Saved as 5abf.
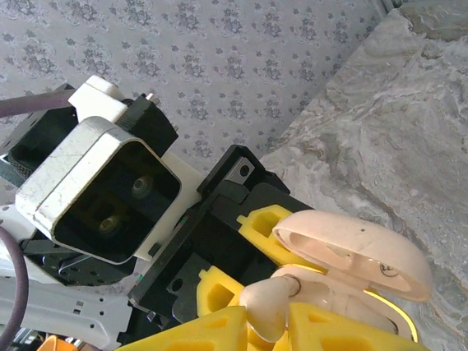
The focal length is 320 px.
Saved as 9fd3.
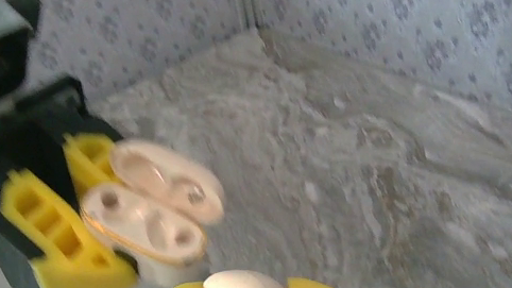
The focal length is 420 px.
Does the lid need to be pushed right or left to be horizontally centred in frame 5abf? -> Left
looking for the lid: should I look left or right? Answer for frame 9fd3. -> Left
